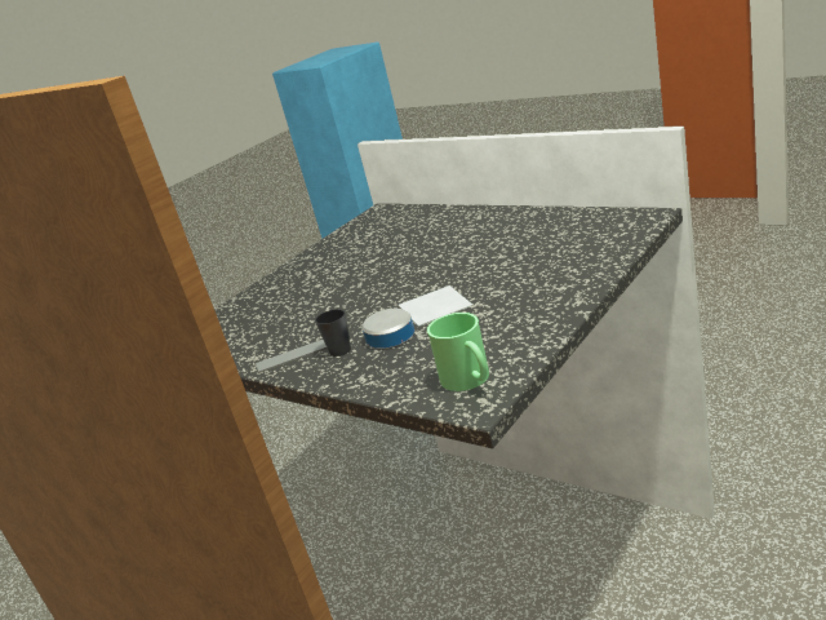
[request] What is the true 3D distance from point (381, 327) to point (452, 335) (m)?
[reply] 0.164
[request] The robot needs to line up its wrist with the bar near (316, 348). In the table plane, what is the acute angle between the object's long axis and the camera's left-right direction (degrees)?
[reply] 18
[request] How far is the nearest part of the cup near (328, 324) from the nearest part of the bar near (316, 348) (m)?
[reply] 0.010
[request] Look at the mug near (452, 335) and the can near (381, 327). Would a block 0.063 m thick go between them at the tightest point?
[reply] yes
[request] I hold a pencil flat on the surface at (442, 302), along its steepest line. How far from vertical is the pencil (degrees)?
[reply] 90
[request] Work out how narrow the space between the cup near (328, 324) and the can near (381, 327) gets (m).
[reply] 0.023
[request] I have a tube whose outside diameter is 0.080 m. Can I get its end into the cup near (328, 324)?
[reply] no
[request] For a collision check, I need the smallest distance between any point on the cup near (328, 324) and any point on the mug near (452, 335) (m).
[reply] 0.197
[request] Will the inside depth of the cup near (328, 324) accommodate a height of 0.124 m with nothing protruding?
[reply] no
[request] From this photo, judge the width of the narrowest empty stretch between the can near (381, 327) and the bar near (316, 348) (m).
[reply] 0.062
